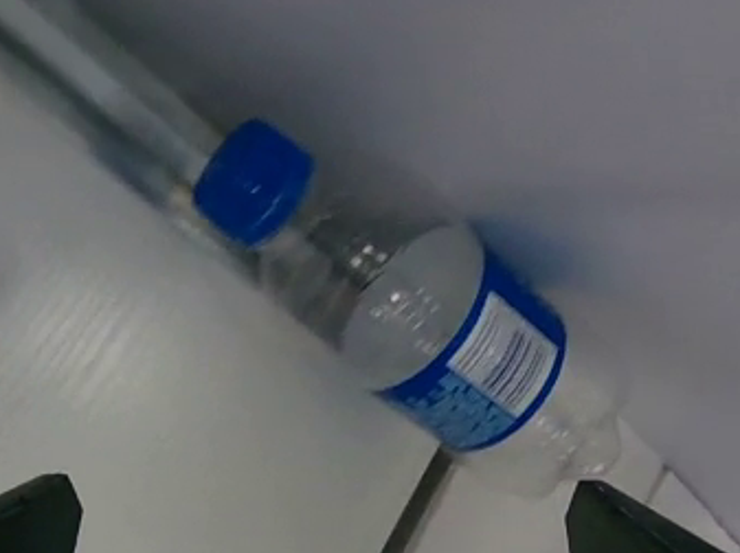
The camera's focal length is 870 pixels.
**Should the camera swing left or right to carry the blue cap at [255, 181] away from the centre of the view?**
right

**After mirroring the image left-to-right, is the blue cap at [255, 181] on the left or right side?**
right

